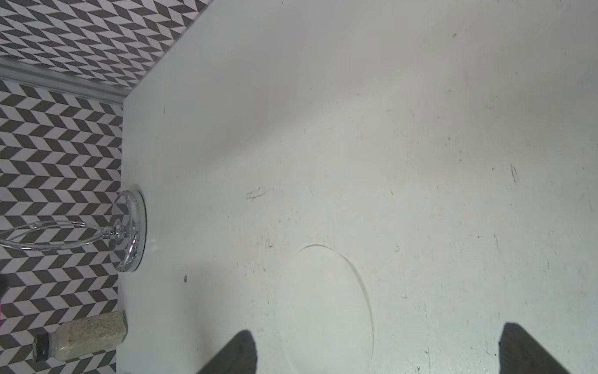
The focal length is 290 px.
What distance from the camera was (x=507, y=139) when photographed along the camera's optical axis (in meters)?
0.158

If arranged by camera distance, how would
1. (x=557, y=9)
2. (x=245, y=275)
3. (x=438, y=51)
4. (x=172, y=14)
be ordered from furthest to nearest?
(x=172, y=14), (x=245, y=275), (x=438, y=51), (x=557, y=9)

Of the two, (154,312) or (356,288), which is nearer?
(356,288)

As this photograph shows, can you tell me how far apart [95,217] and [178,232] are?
1.155ft

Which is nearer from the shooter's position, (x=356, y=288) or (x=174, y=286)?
(x=356, y=288)

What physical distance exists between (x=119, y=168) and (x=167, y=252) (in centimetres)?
36.1

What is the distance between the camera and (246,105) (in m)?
0.373

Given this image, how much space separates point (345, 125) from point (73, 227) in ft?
2.222

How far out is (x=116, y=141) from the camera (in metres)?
0.778

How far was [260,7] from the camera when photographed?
36.8 centimetres

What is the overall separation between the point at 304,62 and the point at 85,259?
2.130 ft

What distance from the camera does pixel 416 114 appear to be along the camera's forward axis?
0.205 m

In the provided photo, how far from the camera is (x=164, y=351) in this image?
48.6 centimetres

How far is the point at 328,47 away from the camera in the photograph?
0.277 m

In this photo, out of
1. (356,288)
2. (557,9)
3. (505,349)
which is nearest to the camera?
(505,349)

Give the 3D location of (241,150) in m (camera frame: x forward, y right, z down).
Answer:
(0.373, -0.064, -0.042)

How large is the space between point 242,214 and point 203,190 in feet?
0.328

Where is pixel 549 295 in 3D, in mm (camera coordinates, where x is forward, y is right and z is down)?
(138, 135, 55)

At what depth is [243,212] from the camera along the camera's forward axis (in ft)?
1.187

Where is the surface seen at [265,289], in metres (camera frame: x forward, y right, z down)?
(0.322, -0.030, 0.099)

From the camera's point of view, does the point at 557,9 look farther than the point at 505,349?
Yes

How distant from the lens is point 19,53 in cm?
64.2

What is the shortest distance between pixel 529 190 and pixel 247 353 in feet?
0.533
